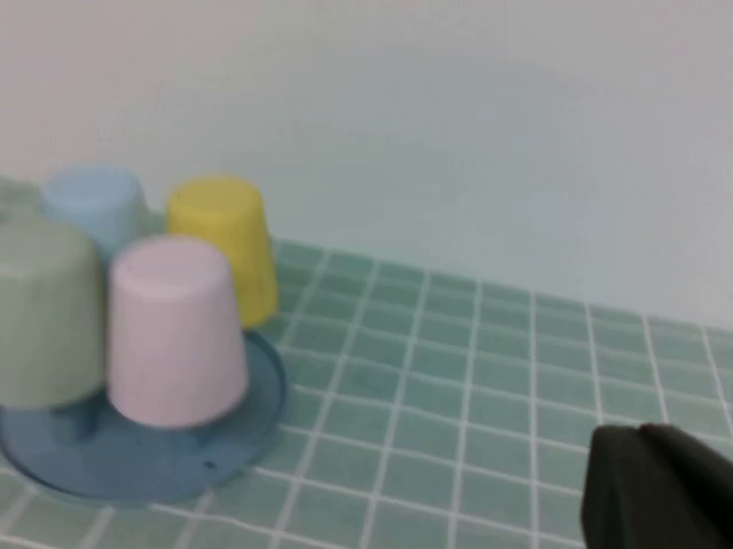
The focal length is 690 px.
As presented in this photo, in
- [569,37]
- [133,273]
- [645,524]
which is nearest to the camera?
[645,524]

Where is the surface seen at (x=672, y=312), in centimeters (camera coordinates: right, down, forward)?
(26.0, 2.3, 57.7)

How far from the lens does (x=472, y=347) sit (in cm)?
52.7

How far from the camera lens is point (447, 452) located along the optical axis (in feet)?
1.449

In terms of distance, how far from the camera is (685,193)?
518 millimetres

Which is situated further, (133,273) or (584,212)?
(584,212)

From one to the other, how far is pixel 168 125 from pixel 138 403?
1.018 feet

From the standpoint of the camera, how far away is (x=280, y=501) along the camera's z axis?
39.7cm

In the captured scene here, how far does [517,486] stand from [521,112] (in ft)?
0.871

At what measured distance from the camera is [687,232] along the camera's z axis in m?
0.535

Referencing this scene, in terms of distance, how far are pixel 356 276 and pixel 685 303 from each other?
0.269 m

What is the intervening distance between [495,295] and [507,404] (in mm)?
126

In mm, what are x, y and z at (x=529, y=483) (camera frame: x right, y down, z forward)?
(106, 123, 430)

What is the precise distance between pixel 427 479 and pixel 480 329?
6.21 inches

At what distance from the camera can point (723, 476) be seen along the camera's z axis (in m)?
0.094

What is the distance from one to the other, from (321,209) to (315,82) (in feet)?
0.364

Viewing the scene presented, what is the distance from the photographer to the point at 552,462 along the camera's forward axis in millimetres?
446

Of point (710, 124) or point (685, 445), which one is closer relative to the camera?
point (685, 445)

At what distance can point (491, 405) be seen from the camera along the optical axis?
0.480 metres

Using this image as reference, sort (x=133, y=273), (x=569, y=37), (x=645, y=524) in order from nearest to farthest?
(x=645, y=524) < (x=133, y=273) < (x=569, y=37)

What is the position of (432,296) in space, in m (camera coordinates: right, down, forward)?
(0.062, 0.010, 0.572)

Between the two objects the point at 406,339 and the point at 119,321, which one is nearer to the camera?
the point at 119,321

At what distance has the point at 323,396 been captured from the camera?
1.534 ft
